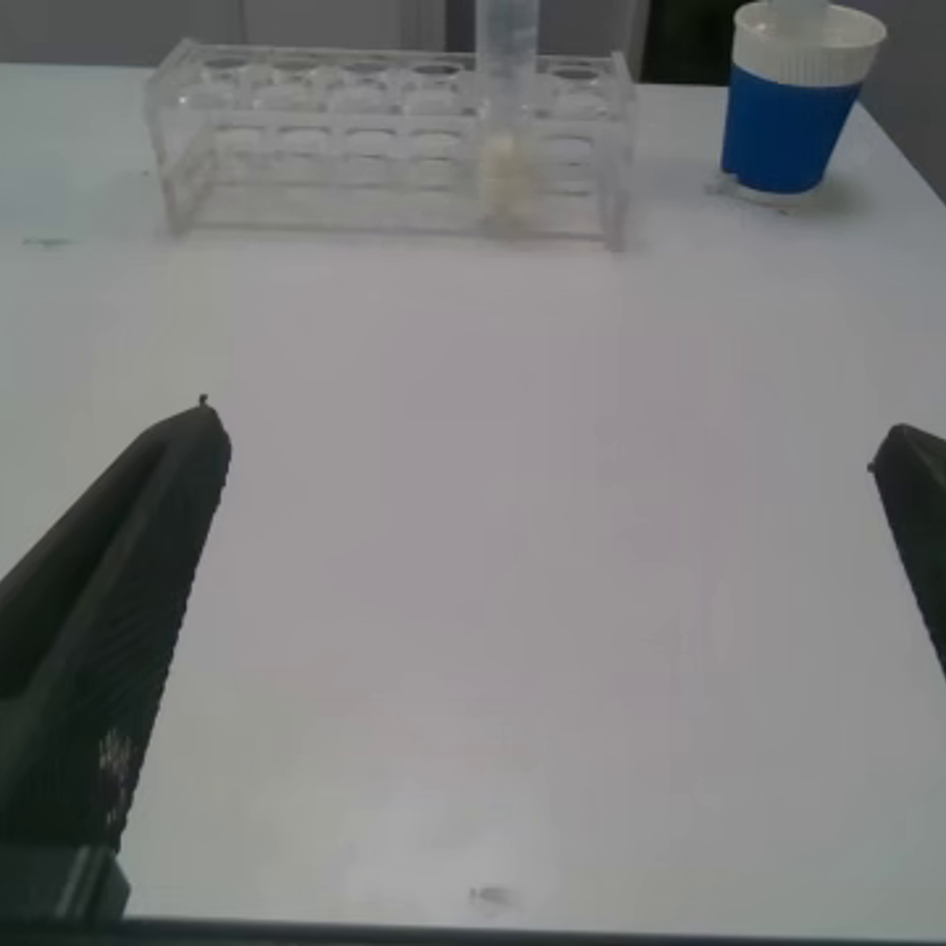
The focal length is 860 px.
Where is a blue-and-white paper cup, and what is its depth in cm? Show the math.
Location: (797, 67)
Opposite edges: (728, 93), (851, 106)
Span in the image = sqrt((851 - 728)**2 + (106 - 93)**2) = 124 px
Physical span ~ 6.4 cm
Distance from the camera = focal length * physical span / span in the image = 860 * 6.4 / 124 = 44.4 cm
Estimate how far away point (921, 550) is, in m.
0.109
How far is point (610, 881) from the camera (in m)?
0.219
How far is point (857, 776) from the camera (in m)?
0.240
